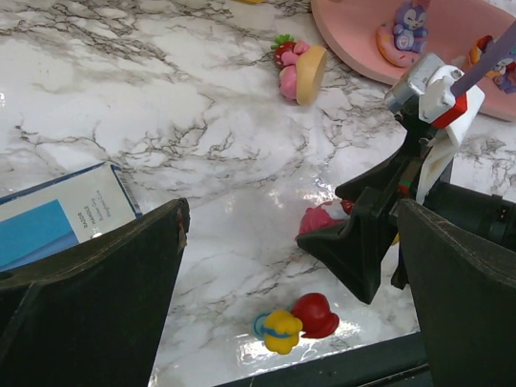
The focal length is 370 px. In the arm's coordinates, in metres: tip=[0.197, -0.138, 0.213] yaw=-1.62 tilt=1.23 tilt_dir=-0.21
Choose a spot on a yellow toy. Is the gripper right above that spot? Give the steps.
Yellow toy: at (278, 329)
Going straight down, the gripper lands at: (205, 251)
Offset right in the image ≈ 0.051 m
Offset up in the image ≈ -0.061 m
Image right, in the arm's axes = (cos(yaw), sin(yaw)) = (cos(-1.62), sin(-1.62)) = (-0.049, -0.999)
Image up, in the arm's axes = (-sin(yaw), cos(yaw)) = (0.999, -0.049)
Move = offset right * image right + offset up * image up = 0.051 * (-0.049, -0.999) + (-0.061) * (0.999, -0.049) = (-0.063, -0.048) m
Goal = tip + move = (0.197, -0.138) + (-0.063, -0.048) = (0.134, -0.186) m
Distance to move = sqrt((-0.063)^2 + (-0.048)^2) = 0.079 m
Lined up (within 0.02 m)? 0.079 >= 0.02, so no
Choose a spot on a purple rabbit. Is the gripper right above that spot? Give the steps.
Purple rabbit: at (410, 33)
Going straight down, the gripper lands at: (205, 251)
Offset right in the image ≈ 0.195 m
Offset up in the image ≈ 0.241 m
Image right, in the arm's axes = (cos(yaw), sin(yaw)) = (cos(-1.62), sin(-1.62)) = (-0.049, -0.999)
Image up, in the arm's axes = (-sin(yaw), cos(yaw)) = (0.999, -0.049)
Move = offset right * image right + offset up * image up = 0.195 * (-0.049, -0.999) + 0.241 * (0.999, -0.049) = (0.231, -0.207) m
Goal = tip + move = (0.197, -0.138) + (0.231, -0.207) = (0.428, -0.345) m
Distance to move = sqrt(0.231^2 + (-0.207)^2) = 0.310 m
Lined up (within 0.02 m)? 0.310 >= 0.02, so no
